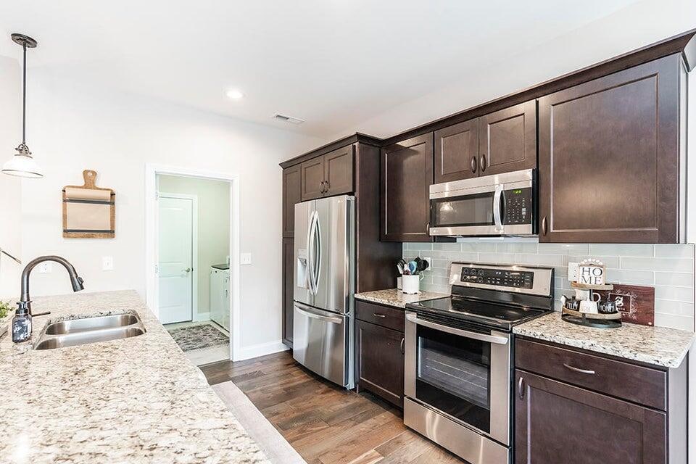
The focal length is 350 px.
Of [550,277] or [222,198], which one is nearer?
[550,277]

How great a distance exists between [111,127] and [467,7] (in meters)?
3.00

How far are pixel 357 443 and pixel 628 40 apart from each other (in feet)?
9.79

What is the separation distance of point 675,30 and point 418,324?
219cm

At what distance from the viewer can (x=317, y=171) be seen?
3.52 meters

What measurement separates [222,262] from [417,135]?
4.17m

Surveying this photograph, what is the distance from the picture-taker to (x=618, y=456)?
1.53 m

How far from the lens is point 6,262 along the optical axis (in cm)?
264

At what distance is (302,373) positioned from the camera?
11.5 ft

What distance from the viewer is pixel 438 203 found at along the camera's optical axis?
2652 millimetres

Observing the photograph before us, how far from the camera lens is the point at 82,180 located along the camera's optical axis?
2912 mm

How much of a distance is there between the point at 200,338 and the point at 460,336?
3.74m

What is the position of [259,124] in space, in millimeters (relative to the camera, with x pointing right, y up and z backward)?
(-999, 1221, -3926)

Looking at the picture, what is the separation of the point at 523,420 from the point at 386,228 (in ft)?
5.80

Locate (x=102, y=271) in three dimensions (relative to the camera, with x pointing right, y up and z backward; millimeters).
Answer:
(-2119, -341, -2990)

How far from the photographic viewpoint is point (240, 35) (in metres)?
2.26

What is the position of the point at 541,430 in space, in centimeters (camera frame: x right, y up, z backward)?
(99, -101, -177)

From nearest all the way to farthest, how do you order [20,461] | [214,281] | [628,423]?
1. [20,461]
2. [628,423]
3. [214,281]

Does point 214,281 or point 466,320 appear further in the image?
point 214,281

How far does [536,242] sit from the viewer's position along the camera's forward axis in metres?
2.40

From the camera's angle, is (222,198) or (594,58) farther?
(222,198)

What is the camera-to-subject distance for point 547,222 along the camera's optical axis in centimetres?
206

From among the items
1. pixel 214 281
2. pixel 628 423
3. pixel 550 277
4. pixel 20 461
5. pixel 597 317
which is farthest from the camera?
pixel 214 281
